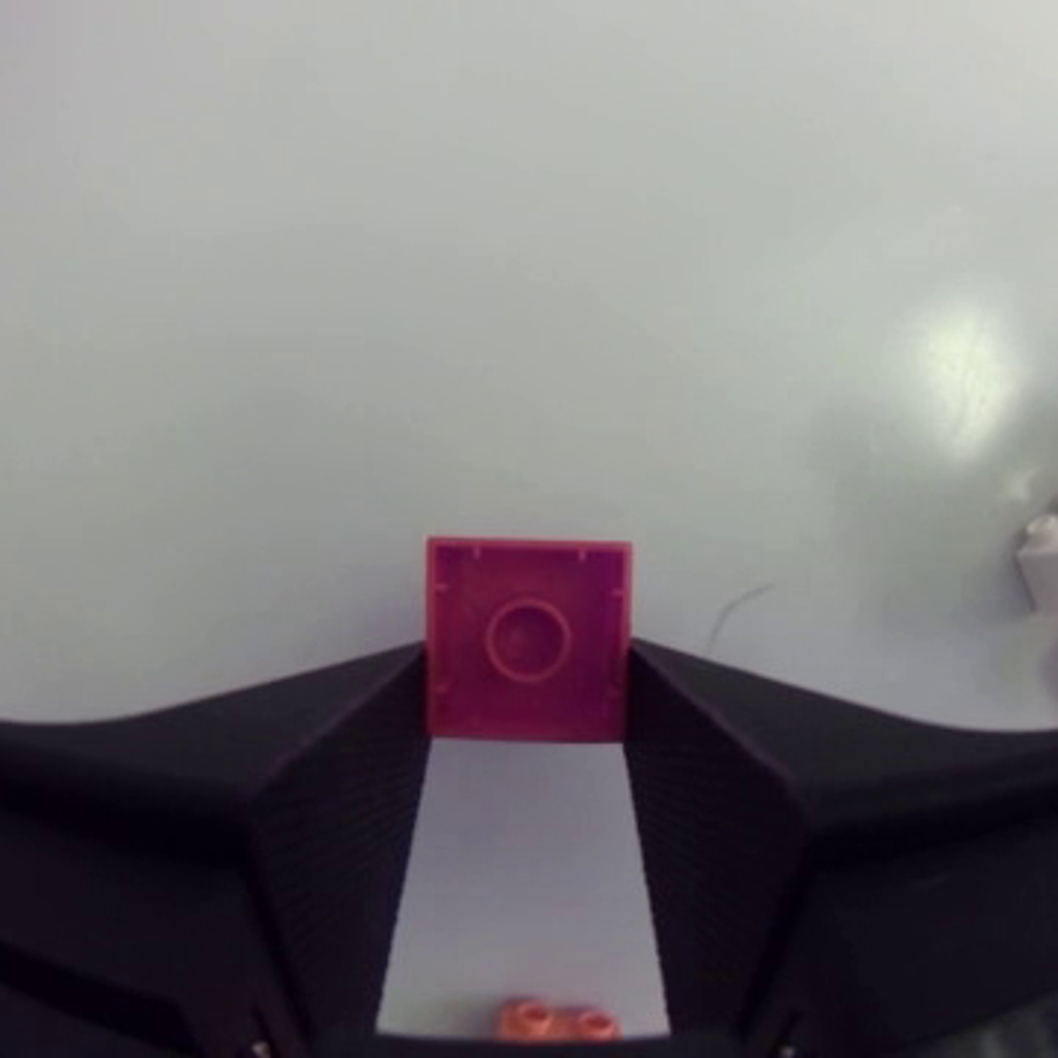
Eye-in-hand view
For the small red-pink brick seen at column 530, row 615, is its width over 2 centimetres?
yes
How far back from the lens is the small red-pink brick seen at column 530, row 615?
Estimated at 98 millimetres.
